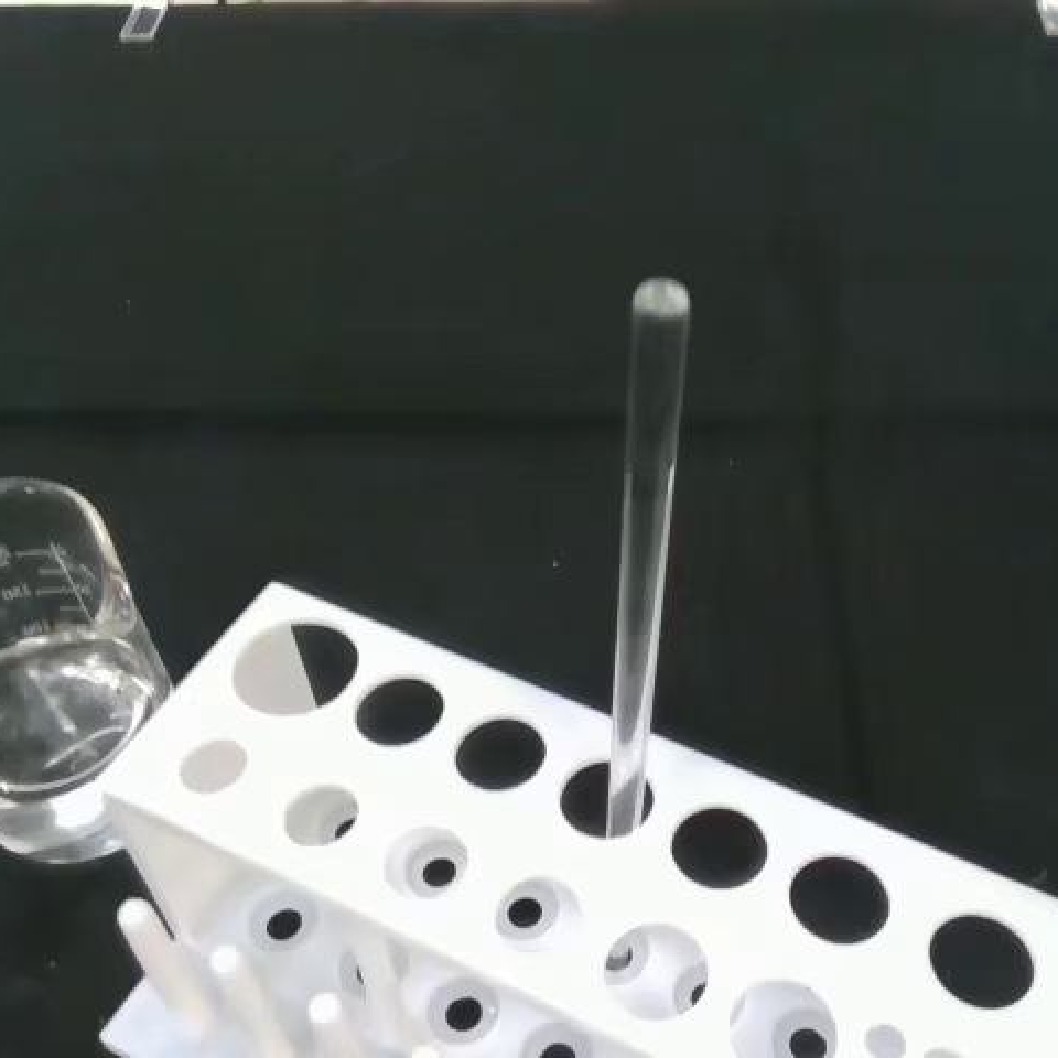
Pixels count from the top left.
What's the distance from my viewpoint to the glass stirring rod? 18.3 centimetres.
